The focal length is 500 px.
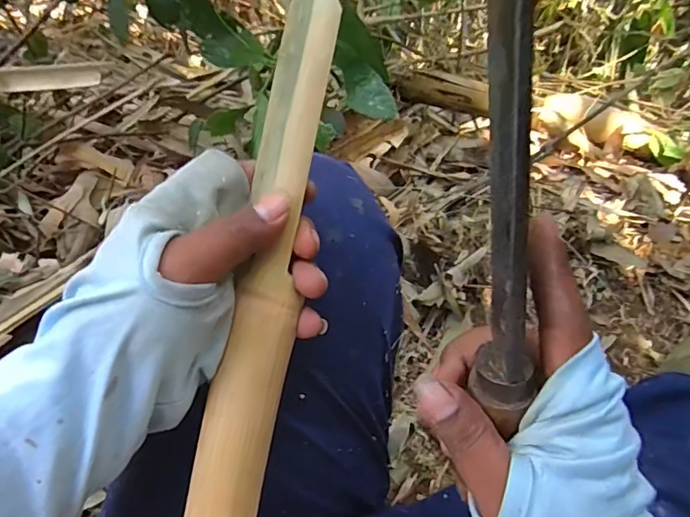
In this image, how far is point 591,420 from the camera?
0.630ft

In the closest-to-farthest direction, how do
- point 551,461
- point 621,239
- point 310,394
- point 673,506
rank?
point 551,461 < point 310,394 < point 673,506 < point 621,239

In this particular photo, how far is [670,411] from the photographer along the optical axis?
0.552 metres

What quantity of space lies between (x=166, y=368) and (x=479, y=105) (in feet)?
3.255

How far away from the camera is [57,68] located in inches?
30.76

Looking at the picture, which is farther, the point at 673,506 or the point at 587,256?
the point at 587,256

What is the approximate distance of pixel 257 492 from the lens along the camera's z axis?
9.53 inches

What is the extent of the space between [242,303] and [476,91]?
35.66 inches

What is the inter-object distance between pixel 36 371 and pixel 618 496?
0.246 m

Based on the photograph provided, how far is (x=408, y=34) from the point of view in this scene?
1213mm

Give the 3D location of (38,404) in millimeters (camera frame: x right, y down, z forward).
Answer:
(-133, 64, 211)

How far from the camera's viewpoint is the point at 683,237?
904 millimetres

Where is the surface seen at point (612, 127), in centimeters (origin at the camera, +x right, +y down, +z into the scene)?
(61.9, -30.3, 119.3)

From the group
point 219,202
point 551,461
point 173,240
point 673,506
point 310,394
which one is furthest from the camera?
point 673,506

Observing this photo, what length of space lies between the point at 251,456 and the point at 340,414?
0.282ft

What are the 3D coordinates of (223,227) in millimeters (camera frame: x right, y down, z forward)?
(-55, -13, 224)

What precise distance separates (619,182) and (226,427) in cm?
98.6

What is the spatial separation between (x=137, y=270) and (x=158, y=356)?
3.8 cm

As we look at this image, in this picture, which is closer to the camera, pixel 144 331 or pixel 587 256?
pixel 144 331

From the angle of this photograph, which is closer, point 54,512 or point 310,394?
point 54,512

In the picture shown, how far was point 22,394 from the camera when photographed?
0.212 m

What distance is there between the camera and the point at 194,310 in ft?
0.699

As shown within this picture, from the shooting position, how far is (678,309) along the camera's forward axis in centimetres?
82.9
